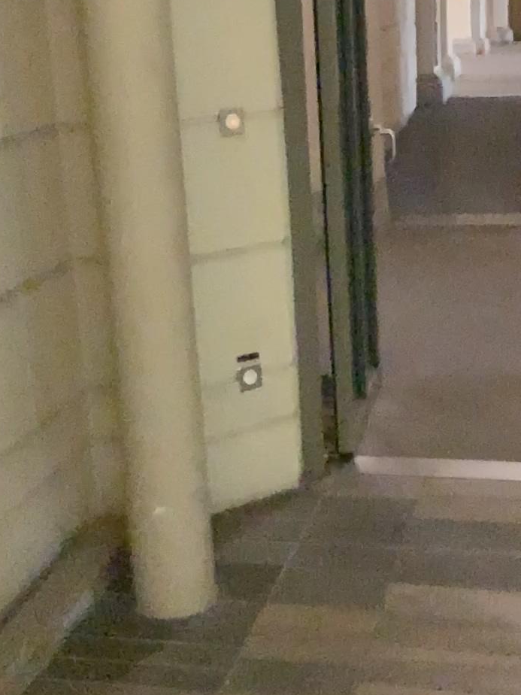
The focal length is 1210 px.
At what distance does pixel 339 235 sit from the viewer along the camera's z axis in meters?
3.95

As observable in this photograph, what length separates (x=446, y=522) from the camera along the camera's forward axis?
11.8ft

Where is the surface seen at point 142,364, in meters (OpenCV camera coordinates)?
(-0.29, 0.04, 3.02)

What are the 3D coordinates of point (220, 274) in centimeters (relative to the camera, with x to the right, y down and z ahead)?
(-12, -21, 355)

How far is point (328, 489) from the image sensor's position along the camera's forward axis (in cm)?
391

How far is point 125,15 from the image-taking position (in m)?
2.77

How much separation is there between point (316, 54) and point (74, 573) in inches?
68.3

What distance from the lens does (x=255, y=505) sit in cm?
381

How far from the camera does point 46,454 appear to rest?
352 centimetres

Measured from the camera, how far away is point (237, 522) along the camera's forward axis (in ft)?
12.2

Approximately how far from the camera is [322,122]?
12.5ft

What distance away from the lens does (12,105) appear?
10.5ft

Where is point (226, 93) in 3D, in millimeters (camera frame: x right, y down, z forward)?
(-98, -733, 3463)
